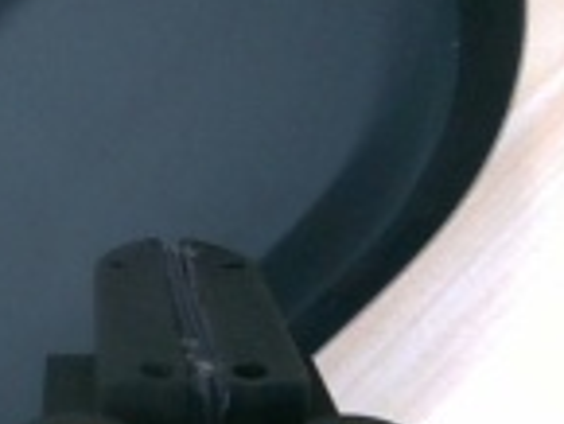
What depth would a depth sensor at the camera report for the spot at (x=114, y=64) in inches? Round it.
8 in
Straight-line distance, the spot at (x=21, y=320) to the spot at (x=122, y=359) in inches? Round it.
5 in
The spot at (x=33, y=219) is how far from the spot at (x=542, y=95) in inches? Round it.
5 in
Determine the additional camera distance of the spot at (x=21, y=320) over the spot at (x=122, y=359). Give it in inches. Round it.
5 in
